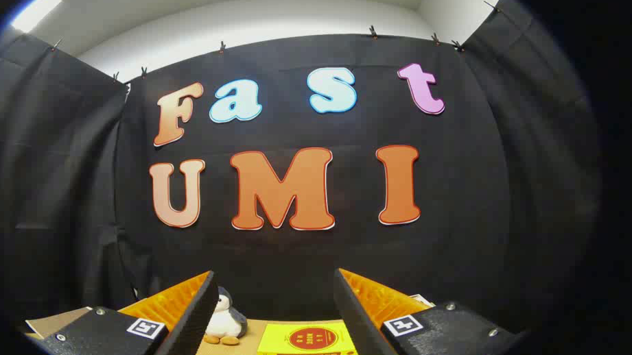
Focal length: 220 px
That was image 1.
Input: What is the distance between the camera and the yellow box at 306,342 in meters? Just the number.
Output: 0.427
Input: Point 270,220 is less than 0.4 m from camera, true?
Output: no
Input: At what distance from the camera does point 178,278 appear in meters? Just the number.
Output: 0.736
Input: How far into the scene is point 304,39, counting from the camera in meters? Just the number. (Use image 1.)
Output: 0.899
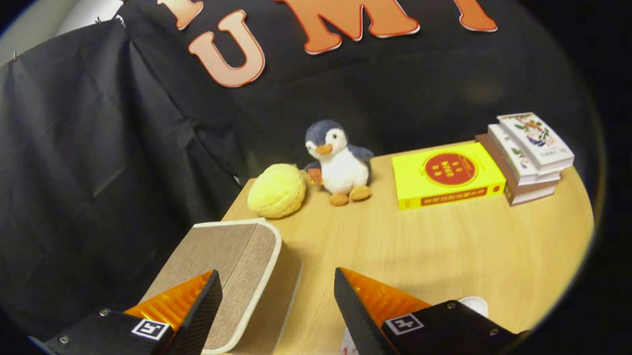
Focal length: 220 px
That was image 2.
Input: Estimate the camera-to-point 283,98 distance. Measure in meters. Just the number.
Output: 0.749
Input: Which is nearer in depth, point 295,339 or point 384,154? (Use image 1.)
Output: point 295,339
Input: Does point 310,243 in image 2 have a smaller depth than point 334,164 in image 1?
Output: yes
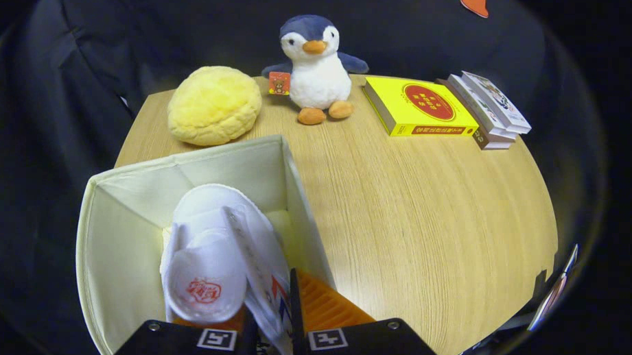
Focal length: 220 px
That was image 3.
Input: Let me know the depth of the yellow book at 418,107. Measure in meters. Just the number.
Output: 0.424
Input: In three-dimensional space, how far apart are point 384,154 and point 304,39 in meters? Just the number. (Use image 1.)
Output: 0.736
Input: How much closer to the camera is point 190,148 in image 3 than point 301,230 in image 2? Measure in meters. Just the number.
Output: 0.179
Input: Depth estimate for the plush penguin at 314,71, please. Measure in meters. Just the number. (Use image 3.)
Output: 0.339
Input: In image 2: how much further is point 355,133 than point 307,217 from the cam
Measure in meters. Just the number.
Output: 0.199
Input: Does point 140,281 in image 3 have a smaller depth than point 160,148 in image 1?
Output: yes
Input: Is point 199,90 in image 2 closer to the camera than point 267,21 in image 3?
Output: no
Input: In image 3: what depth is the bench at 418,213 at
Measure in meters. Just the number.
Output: 0.331
